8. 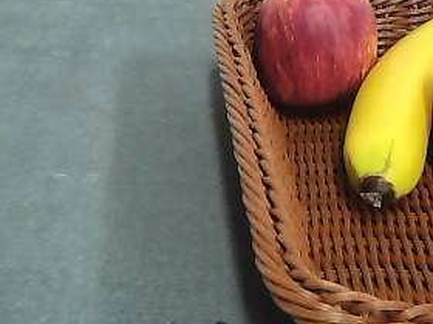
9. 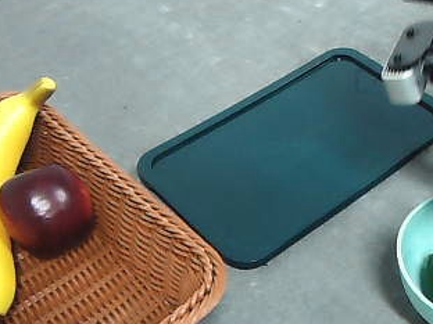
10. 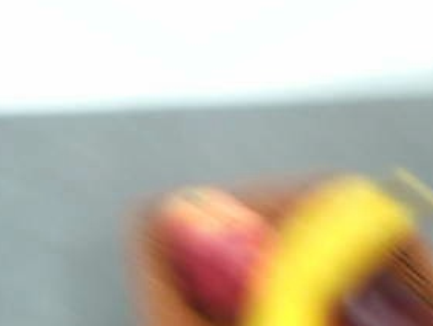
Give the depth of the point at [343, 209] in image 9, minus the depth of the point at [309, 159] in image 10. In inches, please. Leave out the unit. -7.1
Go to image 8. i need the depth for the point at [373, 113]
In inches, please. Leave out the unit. 13.4
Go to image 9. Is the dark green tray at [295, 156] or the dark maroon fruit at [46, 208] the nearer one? dark maroon fruit
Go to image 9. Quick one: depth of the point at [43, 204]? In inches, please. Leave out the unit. 18.2
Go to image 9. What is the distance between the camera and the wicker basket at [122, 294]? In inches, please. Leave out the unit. 18.4
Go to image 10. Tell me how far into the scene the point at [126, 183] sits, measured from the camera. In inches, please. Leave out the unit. 26.1
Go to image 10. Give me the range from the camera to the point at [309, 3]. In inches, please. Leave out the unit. 28.5
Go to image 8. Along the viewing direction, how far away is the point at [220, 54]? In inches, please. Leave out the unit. 14.4
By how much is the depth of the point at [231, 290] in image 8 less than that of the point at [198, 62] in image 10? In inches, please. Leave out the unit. 17.3
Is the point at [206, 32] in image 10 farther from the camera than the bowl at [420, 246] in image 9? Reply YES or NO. YES
